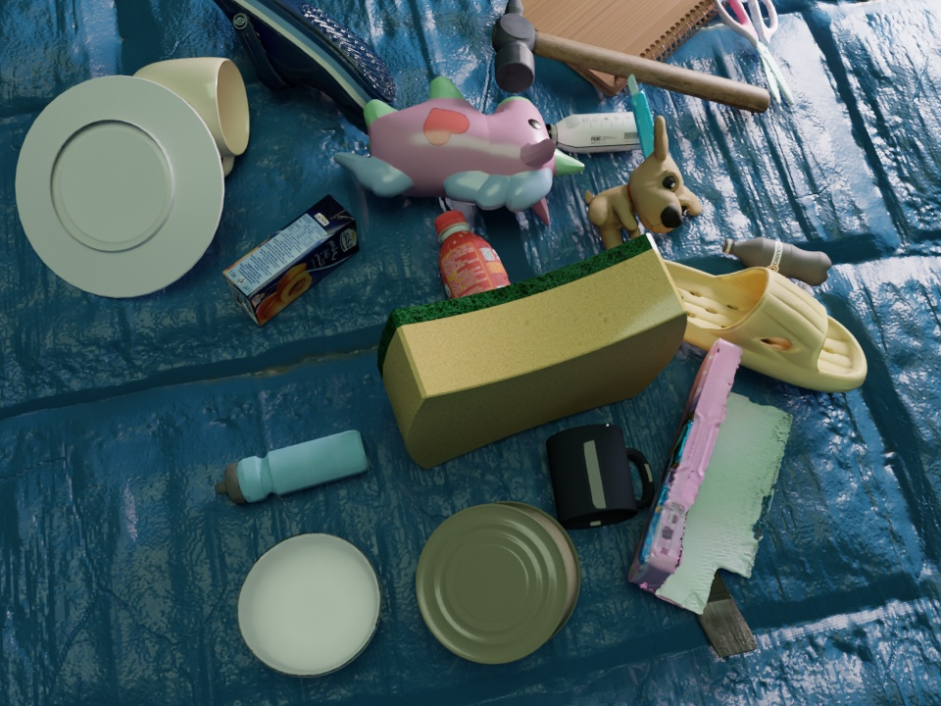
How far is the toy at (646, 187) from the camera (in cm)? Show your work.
Opposite edges: (656, 117), (698, 215)
True size ~ 10.9 cm
Apparent size = sqrt((698 - 656)**2 + (215 - 117)**2) = 107 px
Focal length ~ 900 px
Distance from the camera = focal length * true size / apparent size = 900 * 10.9 / 107 = 91.7 cm
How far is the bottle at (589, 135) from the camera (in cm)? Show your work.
Opposite edges: (549, 135), (637, 130)
True size ~ 9.4 cm
Apparent size = sqrt((637 - 549)**2 + (135 - 130)**2) = 88 px
Distance from the camera = focal length * true size / apparent size = 900 * 9.4 / 88 = 96.1 cm
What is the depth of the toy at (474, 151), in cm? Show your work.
Opposite edges: (363, 113), (583, 167)
True size ~ 22.8 cm
Apparent size = sqrt((583 - 363)**2 + (167 - 113)**2) = 227 px
Distance from the camera = focal length * true size / apparent size = 900 * 22.8 / 227 = 90.4 cm
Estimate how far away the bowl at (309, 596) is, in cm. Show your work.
Opposite edges: (310, 533), (310, 677)
True size ~ 11.9 cm
Apparent size = 677 - 533 = 144 px
Distance from the camera = focal length * true size / apparent size = 900 * 11.9 / 144 = 74.4 cm
